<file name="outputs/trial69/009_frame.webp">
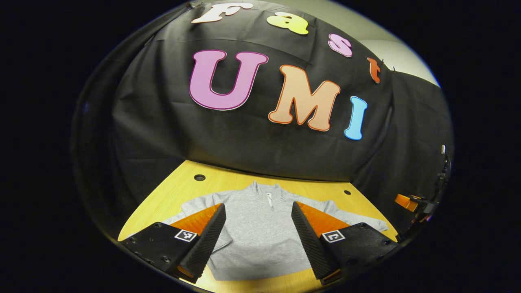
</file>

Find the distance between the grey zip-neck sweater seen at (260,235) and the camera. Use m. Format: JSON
{"result_m": 0.287}
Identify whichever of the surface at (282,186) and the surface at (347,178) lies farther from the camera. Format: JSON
{"result": "surface at (347,178)"}
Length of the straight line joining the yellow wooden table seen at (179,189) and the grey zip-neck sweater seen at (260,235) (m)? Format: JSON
{"result_m": 0.346}
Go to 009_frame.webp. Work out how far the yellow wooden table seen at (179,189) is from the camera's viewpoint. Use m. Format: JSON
{"result_m": 0.404}
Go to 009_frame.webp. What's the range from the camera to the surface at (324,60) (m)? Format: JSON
{"result_m": 0.421}
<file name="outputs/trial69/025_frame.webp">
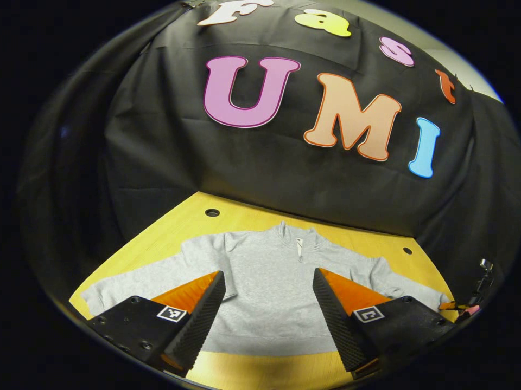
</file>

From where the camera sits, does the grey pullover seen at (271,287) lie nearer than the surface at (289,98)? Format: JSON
{"result": true}
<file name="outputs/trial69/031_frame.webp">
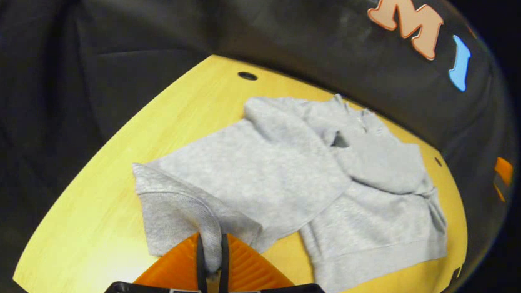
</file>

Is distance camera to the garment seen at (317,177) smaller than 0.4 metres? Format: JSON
{"result": true}
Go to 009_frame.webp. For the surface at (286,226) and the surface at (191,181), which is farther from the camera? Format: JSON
{"result": "surface at (191,181)"}
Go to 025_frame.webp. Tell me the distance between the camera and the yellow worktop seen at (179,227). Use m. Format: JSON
{"result_m": 0.476}
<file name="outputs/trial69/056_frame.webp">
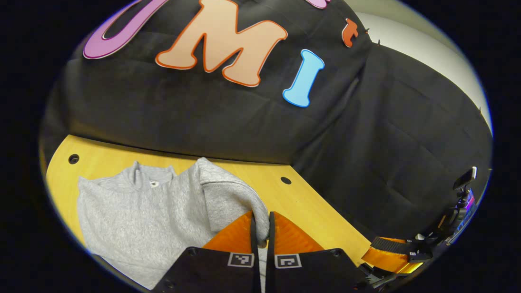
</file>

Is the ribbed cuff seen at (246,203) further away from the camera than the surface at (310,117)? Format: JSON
{"result": false}
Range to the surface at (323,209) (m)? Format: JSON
{"result_m": 0.511}
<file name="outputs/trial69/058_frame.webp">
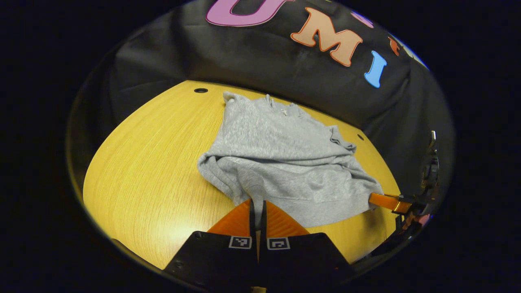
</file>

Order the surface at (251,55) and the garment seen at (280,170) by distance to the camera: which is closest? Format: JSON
{"result": "garment seen at (280,170)"}
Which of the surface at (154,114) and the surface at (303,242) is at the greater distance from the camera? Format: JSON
{"result": "surface at (154,114)"}
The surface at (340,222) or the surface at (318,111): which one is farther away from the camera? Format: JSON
{"result": "surface at (318,111)"}
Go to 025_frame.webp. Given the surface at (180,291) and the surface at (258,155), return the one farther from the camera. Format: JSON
{"result": "surface at (258,155)"}
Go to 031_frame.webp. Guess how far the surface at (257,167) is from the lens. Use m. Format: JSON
{"result_m": 0.244}
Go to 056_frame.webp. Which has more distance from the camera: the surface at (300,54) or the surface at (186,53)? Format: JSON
{"result": "surface at (300,54)"}
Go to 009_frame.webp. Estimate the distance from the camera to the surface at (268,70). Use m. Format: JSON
{"result_m": 0.433}
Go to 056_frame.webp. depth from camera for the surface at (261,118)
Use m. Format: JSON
{"result_m": 0.512}
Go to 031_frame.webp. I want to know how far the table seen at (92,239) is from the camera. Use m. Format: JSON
{"result_m": 0.112}
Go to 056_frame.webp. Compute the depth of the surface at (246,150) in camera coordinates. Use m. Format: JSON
{"result_m": 0.567}
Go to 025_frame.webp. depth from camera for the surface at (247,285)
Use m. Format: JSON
{"result_m": 0.316}
